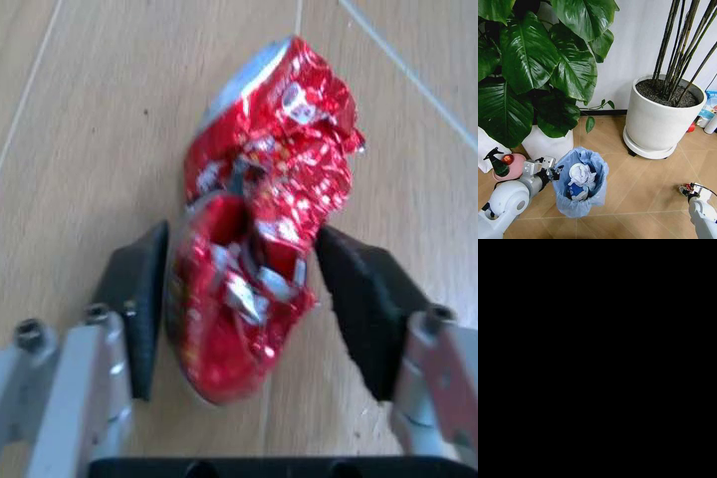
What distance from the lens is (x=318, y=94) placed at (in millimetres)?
130

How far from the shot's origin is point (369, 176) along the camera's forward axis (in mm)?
174

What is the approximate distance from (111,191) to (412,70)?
7.05 inches

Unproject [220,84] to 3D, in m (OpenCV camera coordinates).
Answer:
(-0.011, -0.066, 0.185)

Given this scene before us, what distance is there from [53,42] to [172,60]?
0.075 metres

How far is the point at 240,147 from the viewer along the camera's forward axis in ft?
0.415

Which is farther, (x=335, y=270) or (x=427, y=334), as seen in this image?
(x=335, y=270)

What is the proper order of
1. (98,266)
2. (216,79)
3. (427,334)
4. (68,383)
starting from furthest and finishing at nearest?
(216,79)
(98,266)
(427,334)
(68,383)

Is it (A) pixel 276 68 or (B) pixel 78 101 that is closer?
(A) pixel 276 68

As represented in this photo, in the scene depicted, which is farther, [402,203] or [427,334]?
[402,203]

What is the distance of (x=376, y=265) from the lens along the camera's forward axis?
0.347 ft

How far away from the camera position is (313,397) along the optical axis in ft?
0.463

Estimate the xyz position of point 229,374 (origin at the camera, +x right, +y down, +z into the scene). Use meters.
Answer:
(-0.003, 0.035, 0.111)

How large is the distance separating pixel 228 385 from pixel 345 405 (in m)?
0.058

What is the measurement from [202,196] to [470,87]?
16.9 centimetres

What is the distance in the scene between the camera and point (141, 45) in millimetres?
189

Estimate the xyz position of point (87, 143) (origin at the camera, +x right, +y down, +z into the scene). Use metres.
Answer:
(-0.082, -0.039, 0.168)

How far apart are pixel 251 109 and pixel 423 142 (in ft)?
0.361

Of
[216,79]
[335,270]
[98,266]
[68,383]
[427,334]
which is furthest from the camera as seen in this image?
[216,79]

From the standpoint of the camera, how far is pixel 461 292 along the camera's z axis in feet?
0.524

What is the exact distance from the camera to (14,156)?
0.532 feet

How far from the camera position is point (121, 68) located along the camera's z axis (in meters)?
0.184
